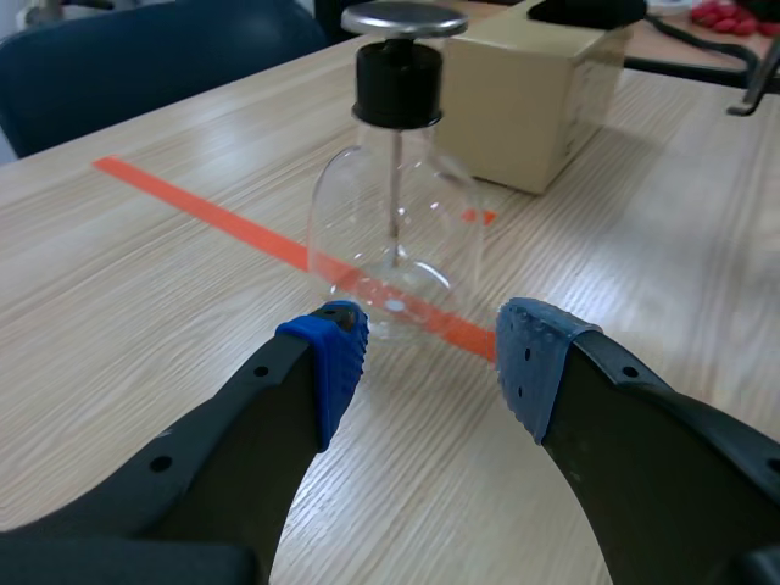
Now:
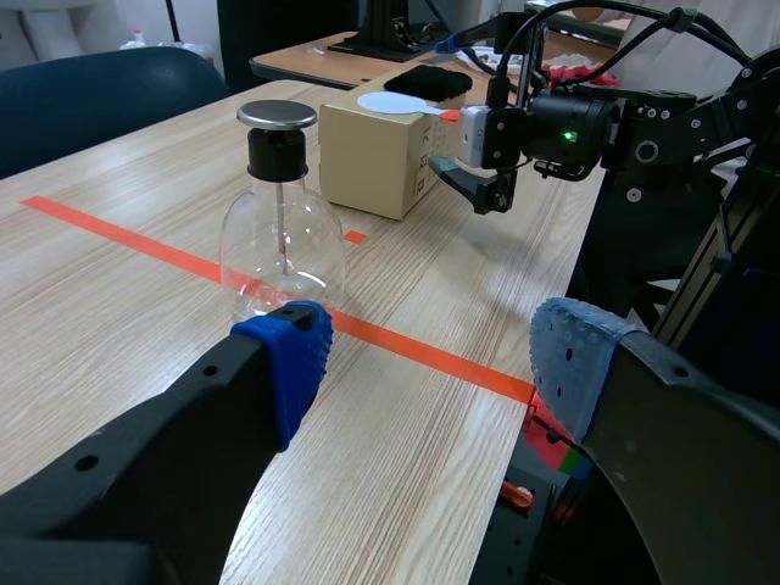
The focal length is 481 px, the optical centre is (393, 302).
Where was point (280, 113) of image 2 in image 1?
[412, 13]
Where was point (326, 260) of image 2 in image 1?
[453, 247]
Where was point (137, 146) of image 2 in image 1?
[222, 102]
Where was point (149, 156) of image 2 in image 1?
[234, 113]
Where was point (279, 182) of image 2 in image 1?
[398, 130]
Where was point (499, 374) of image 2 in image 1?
hidden
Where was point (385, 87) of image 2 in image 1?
[531, 14]
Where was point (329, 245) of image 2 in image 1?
[460, 227]
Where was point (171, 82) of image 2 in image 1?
[264, 30]
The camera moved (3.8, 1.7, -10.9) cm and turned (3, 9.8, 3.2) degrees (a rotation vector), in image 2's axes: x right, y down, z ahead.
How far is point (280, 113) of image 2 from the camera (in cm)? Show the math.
Same point in image 1: (412, 13)
Lens distortion: small
Corrected for the turn = (412, 13) rotated by (-3, -9.8, -3.2) degrees = (315, 45)
Disparity in y = 45 - 113 = -68 px
Pixels from centre = 45 - 302 = -257 px
Depth = (focal length × move down - pixels from centre × move ahead) / disparity = (481 × 1.7 - (-257) × (-10.9)) / (-68) = (817.7 - 2801.3) / (-68) = -1983.6 / (-68) = 29.2 cm
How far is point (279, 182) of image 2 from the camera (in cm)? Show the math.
Same point in image 1: (398, 130)
Lens distortion: small
Corrected for the turn = (398, 130) rotated by (-3, -9.8, -3.2) degrees = (307, 158)
Disparity in x = 307 - 279 = 28 px
Pixels from centre = 307 - 393 = -86 px
Depth = (focal length × move right - pixels from centre × move ahead) / disparity = (481 × 3.8 - (-86) × (-10.9)) / 28 = (1827.8 - 937.4) / 28 = 890.4 / 28 = 31.8 cm
